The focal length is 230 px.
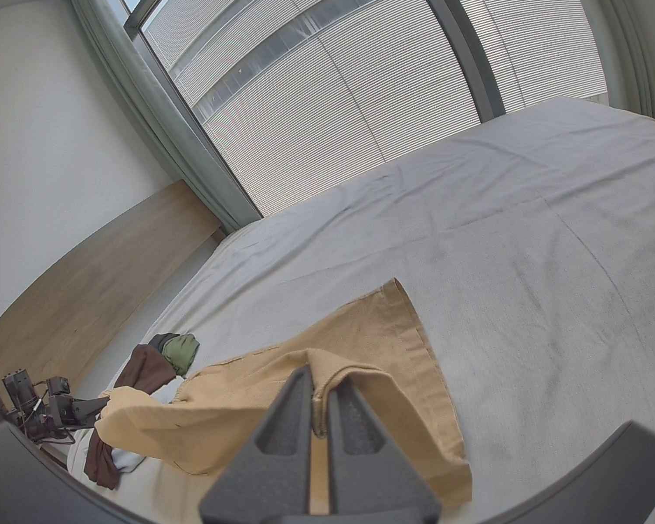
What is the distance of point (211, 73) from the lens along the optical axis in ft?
2.960

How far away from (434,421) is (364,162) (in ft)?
3.623

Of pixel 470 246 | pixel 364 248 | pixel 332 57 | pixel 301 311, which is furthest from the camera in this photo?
pixel 332 57

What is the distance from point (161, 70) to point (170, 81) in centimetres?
10.5

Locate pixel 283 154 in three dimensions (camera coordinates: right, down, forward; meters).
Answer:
(-0.231, -0.572, 1.118)

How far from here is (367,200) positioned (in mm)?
678

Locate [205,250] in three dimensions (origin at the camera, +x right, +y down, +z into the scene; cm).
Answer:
(-72.3, -6.5, 123.9)

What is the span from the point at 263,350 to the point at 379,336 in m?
0.212

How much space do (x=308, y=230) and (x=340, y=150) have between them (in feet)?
1.872

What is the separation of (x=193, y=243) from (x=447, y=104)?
58.33 inches

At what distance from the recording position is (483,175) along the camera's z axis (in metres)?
0.447

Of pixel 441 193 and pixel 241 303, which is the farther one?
pixel 241 303

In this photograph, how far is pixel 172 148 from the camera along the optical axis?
3.371ft

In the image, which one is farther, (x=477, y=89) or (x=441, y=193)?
(x=477, y=89)

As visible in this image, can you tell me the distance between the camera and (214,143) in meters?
1.148

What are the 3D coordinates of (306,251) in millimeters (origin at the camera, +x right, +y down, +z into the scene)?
(-58, -27, 610)

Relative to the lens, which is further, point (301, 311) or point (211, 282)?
point (211, 282)

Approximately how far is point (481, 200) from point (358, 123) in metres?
0.799

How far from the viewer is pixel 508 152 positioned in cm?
46.0

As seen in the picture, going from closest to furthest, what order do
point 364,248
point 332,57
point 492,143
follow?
point 364,248, point 492,143, point 332,57

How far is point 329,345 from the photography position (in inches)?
11.68

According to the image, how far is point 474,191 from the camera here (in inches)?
16.68

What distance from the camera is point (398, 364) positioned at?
9.22 inches
